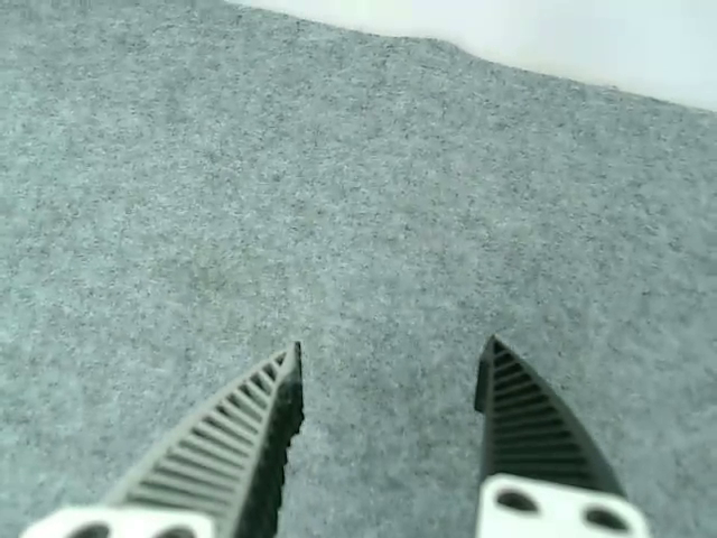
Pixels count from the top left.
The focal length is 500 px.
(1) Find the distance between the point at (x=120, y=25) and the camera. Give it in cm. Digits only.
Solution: 31.3
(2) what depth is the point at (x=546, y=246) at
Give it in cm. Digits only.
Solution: 24.9
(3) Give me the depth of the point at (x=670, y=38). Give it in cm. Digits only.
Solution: 27.8
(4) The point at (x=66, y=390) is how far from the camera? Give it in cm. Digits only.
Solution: 20.4
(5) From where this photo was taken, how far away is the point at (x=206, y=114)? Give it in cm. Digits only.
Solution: 28.1
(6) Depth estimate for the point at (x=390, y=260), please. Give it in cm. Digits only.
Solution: 24.1
